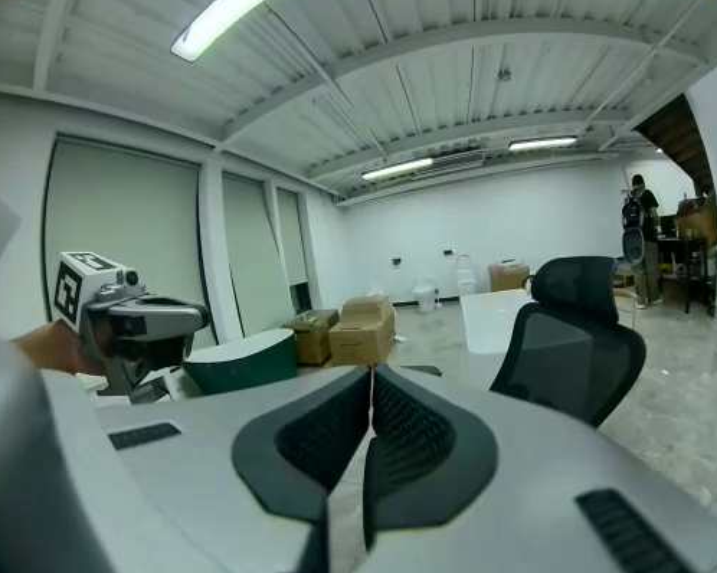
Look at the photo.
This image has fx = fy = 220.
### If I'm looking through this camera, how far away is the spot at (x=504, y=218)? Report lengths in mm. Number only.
3684

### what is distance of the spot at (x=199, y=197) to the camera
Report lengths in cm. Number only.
208.9

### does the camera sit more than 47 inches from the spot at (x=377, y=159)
Yes

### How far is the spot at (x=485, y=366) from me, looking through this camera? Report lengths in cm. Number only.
112.3

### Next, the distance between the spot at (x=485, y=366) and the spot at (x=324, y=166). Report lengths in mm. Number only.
3591

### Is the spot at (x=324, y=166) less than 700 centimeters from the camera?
Yes

